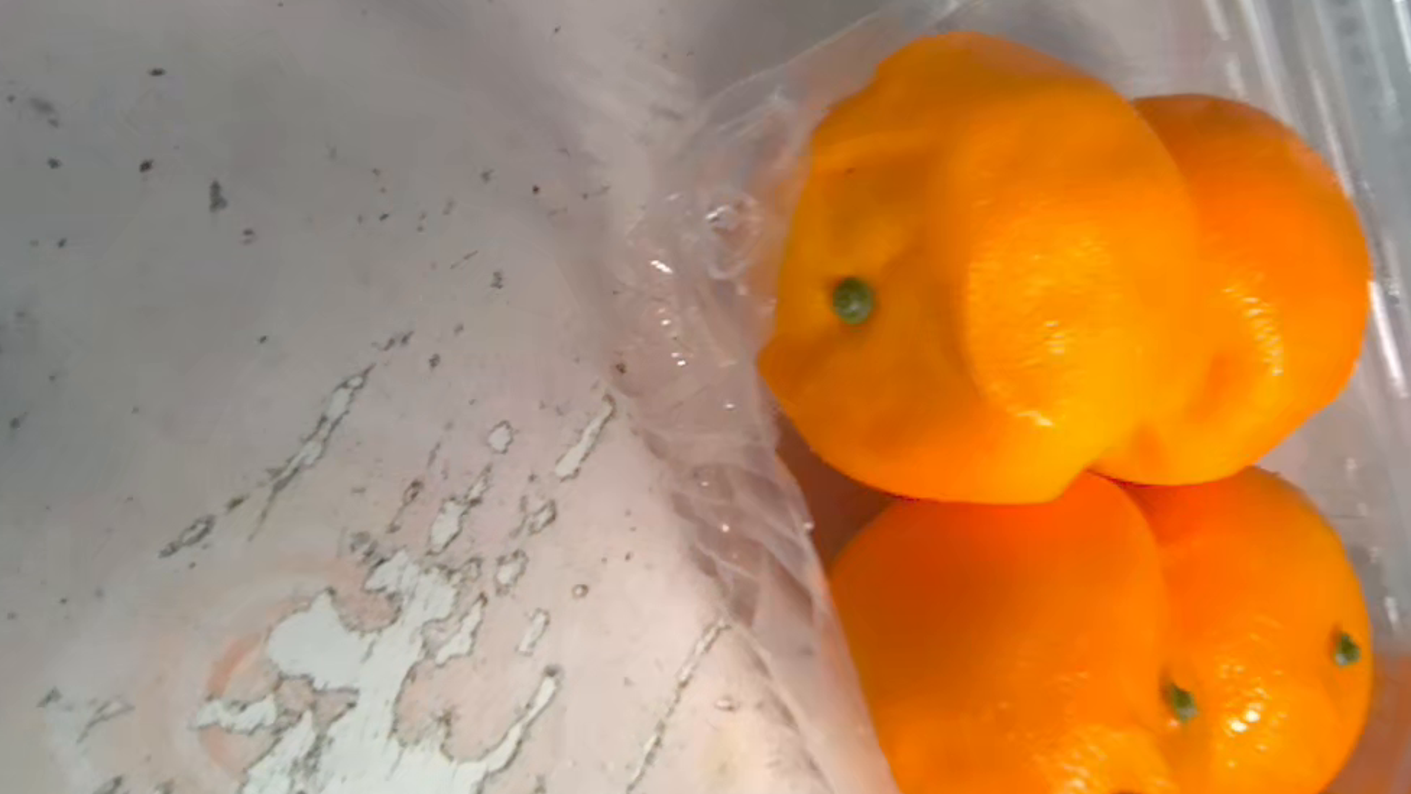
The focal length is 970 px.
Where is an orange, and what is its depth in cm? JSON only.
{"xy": [986, 259], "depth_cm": 13.9}
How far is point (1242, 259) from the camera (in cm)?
17.1
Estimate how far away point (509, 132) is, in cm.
17.0
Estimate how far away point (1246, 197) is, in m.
0.172
